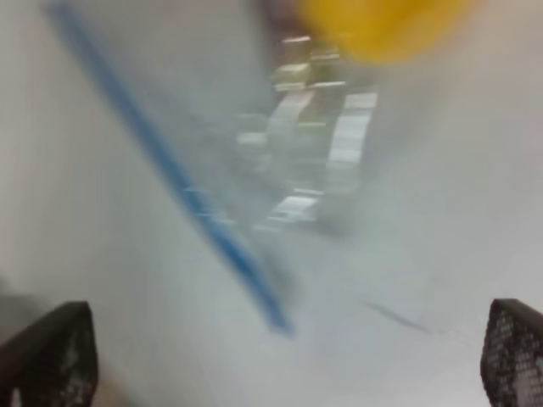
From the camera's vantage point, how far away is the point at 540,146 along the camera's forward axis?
20.2 cm

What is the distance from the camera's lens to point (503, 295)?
0.226m
